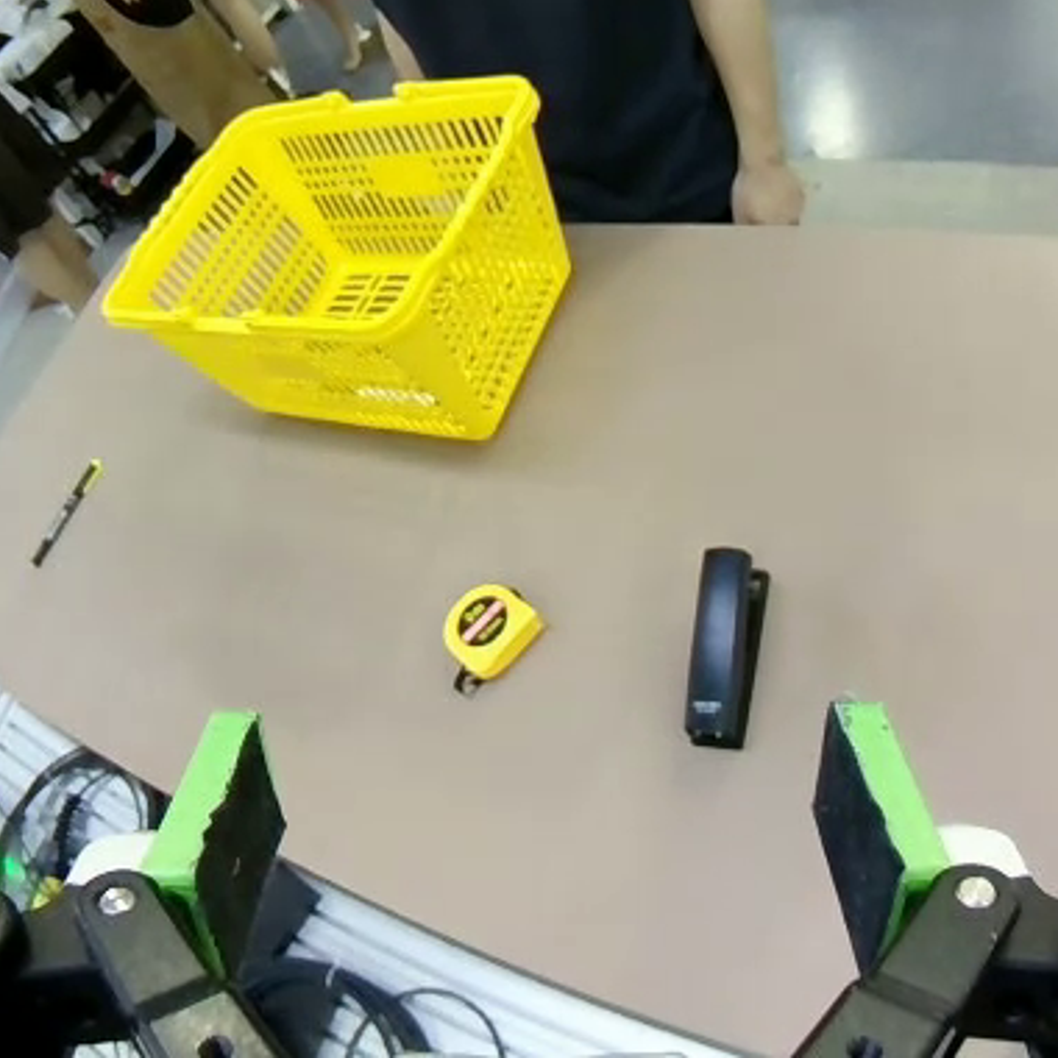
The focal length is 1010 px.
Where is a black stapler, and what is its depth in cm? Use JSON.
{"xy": [725, 650], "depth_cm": 57.3}
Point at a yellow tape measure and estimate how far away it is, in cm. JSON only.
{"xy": [496, 630], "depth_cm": 67.7}
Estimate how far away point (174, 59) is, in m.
2.127
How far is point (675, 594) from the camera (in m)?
0.659
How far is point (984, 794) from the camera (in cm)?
50.1
